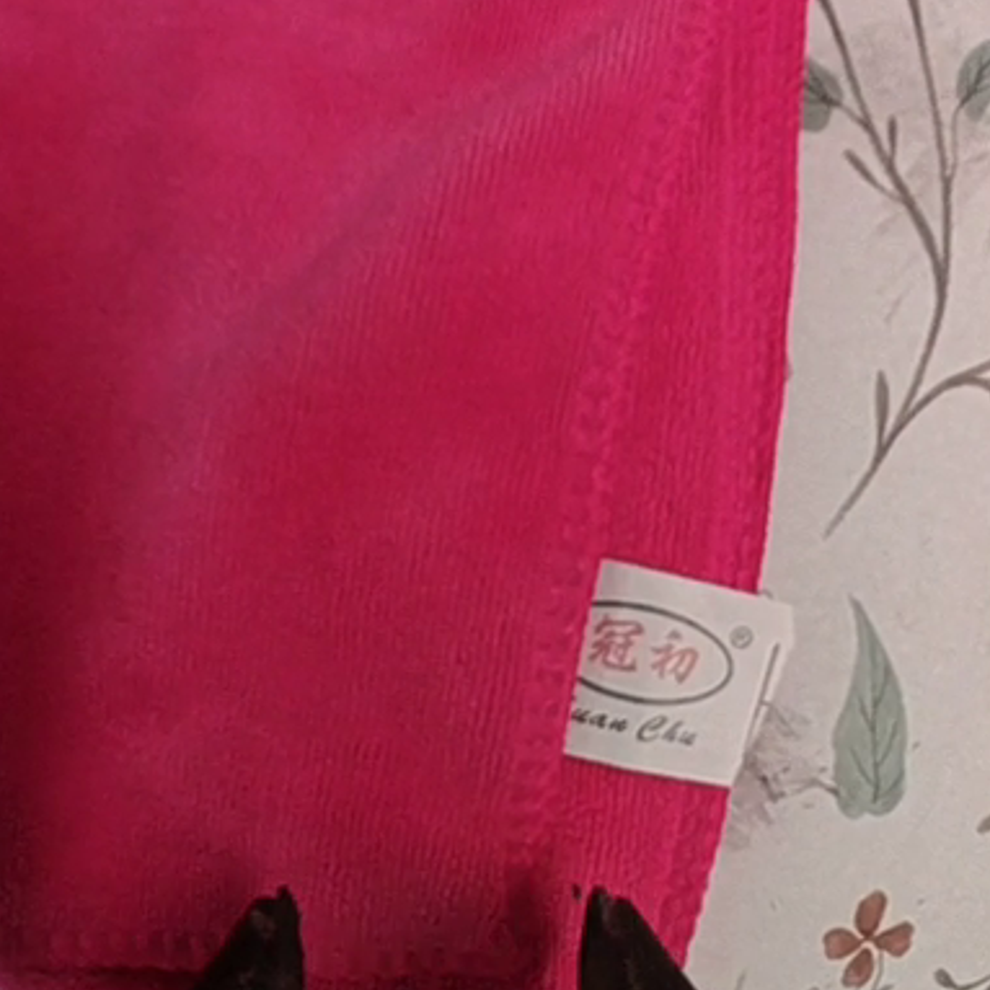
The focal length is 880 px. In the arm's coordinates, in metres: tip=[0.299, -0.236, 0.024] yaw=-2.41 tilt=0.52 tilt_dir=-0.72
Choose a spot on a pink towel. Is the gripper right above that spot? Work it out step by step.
Pink towel: at (301, 275)
Going straight down, the gripper lands at: (446, 911)
Error right in the picture ≈ -0.018 m
Error up in the picture ≈ 0.080 m
Picture right, in the arm's axes = (cos(yaw), sin(yaw)) = (cos(-2.41), sin(-2.41)) = (-0.744, -0.668)
Picture up, in the arm's axes = (-sin(yaw), cos(yaw)) = (0.668, -0.744)
Move = error right × picture right + error up × picture up = -0.018 × (-0.744, -0.668) + 0.080 × (0.668, -0.744) = (0.067, -0.047) m
New position = tip + move = (0.299, -0.236) + (0.067, -0.047) = (0.366, -0.283) m
Length of the move = √(0.067² + (-0.047)²) = 0.082 m
Lined up (within 0.02 m)? 0.082 ≥ 0.02, so no
